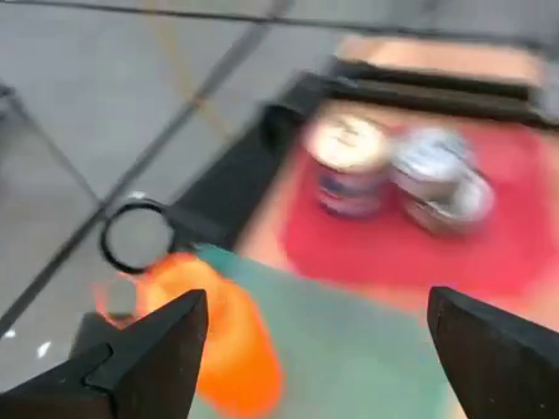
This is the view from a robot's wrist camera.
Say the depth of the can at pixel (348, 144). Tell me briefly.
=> Roughly 42.5cm.
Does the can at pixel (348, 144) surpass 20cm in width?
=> No
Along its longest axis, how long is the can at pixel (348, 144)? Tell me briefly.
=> Around 10.9cm long.
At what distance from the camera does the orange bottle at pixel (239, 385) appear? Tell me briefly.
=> Around 27.3cm.
